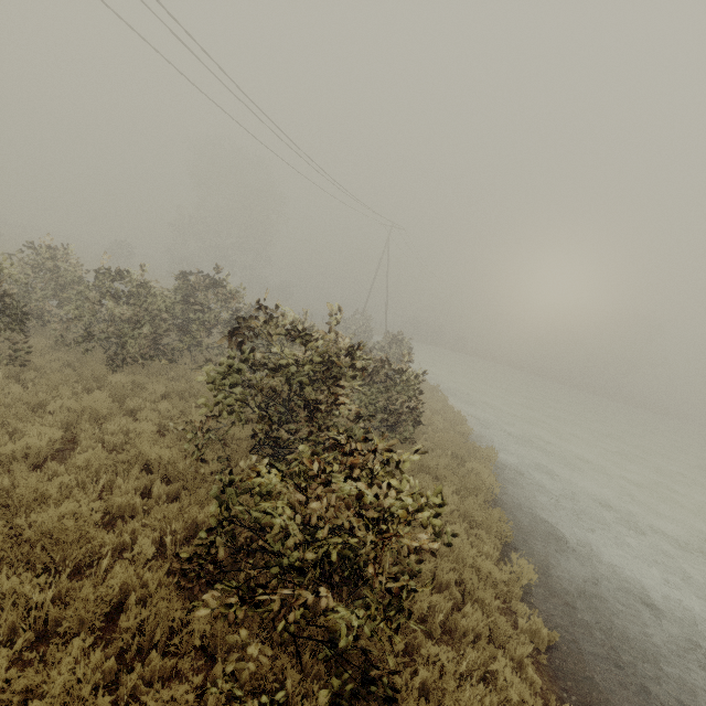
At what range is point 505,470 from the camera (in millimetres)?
12195

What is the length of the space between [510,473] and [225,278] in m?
12.1

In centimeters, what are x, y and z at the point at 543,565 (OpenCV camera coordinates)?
(400, 446, 742)

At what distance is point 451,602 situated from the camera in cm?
518

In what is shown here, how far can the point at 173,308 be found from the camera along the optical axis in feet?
38.1

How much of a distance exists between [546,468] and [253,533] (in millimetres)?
13424

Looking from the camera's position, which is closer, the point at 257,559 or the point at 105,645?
the point at 105,645

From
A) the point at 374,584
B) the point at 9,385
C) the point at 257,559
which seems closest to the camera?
the point at 374,584

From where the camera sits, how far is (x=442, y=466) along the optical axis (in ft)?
30.3

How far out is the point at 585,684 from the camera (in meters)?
4.95

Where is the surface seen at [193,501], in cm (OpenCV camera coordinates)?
(-264, 245, 584)

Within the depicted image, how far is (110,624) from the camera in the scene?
400 centimetres

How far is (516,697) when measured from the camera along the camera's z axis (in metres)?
3.98

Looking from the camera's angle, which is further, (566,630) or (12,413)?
(12,413)

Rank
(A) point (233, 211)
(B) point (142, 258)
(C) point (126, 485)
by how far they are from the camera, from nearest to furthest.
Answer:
(C) point (126, 485), (A) point (233, 211), (B) point (142, 258)

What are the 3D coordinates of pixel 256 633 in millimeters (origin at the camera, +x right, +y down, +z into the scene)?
(-1191, 3464, 4355)

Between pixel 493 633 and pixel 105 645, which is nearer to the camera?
pixel 105 645

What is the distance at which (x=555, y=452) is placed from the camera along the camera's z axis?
652 inches
